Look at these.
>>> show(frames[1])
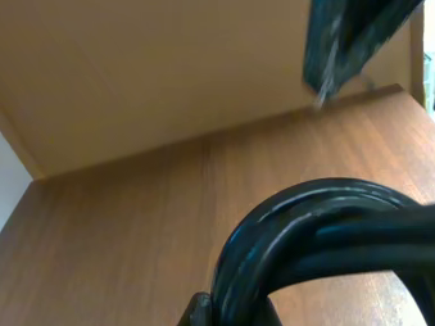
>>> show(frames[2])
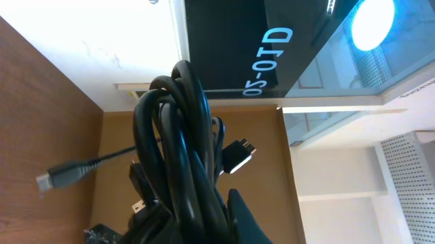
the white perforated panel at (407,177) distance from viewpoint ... 165.0 cm
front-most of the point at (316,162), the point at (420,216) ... the point at (420,216)
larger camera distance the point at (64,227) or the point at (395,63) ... the point at (395,63)
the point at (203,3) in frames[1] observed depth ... 74.5 cm
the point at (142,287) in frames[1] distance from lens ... 56.5 cm
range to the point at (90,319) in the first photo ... 54.6 cm
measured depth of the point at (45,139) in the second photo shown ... 59.4 cm
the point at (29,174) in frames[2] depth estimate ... 53.6 cm
